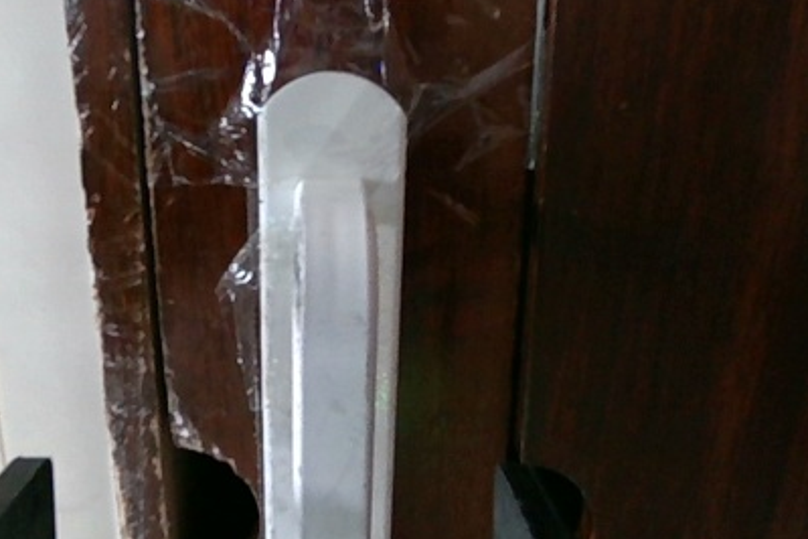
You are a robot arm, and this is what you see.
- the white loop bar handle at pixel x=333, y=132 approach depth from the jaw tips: 0.8 centimetres
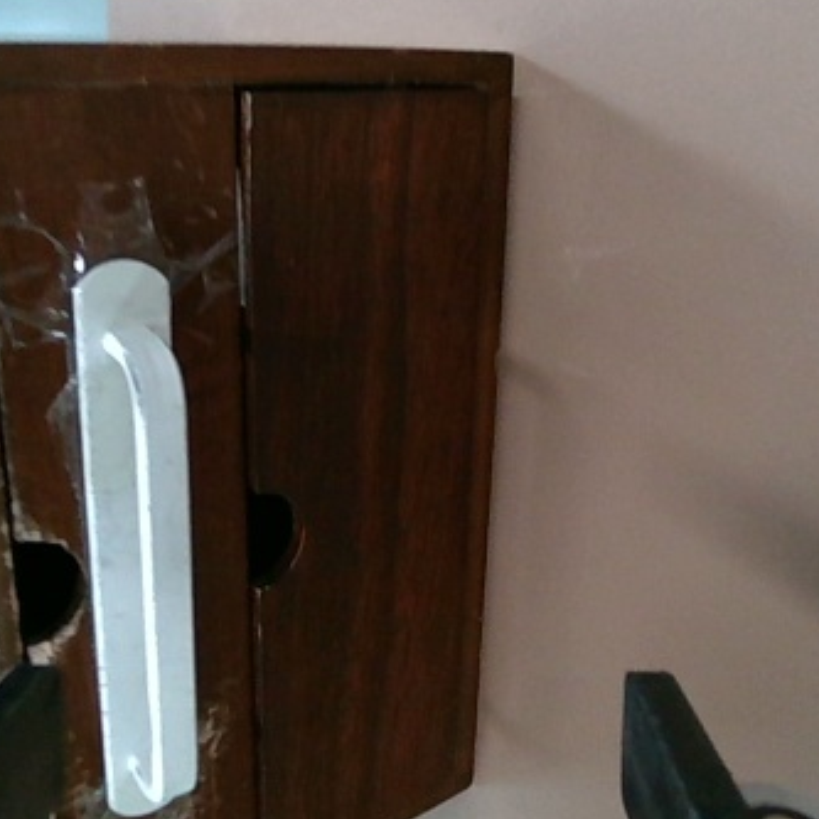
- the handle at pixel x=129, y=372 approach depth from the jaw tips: 13.0 centimetres
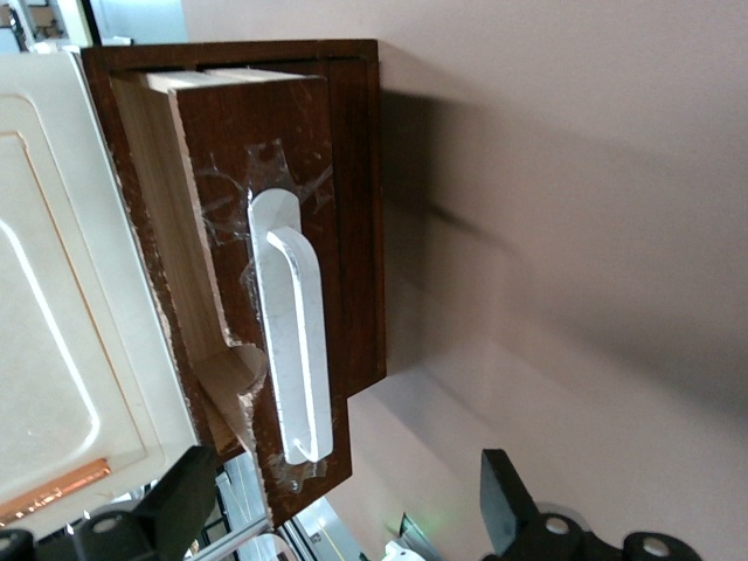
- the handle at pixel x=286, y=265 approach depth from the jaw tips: 11.0 centimetres
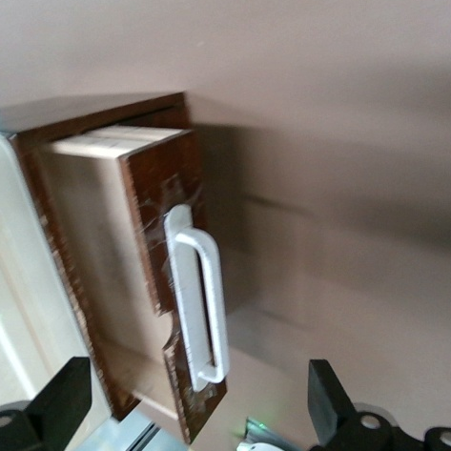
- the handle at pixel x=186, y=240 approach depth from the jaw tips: 15.0 centimetres
